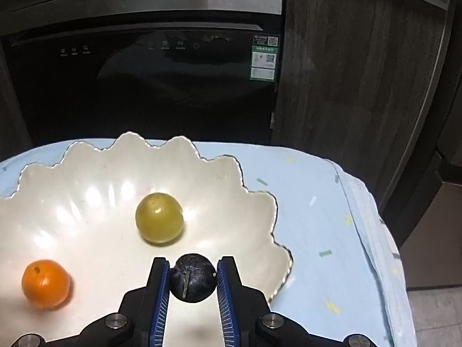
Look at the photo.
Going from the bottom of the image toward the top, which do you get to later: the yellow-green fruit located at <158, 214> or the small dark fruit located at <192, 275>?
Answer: the yellow-green fruit
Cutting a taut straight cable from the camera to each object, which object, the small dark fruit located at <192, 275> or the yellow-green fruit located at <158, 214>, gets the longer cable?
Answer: the yellow-green fruit
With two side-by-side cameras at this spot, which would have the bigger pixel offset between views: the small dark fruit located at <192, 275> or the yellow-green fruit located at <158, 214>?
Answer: the small dark fruit
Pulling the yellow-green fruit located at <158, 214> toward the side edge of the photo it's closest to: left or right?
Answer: left
